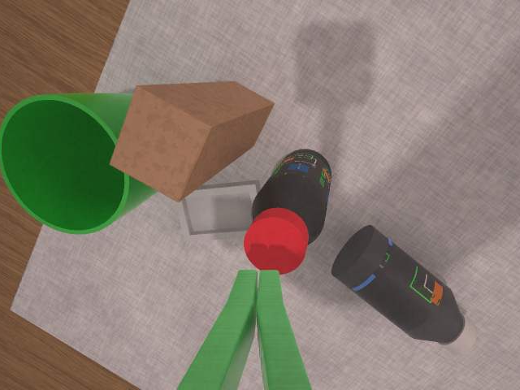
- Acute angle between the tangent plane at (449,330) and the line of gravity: 58°
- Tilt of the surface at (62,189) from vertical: 2°
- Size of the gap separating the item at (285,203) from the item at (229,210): 1.7 centimeters
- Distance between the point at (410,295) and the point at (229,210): 15.9 centimeters
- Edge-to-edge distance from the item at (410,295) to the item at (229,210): 6.1 centimeters
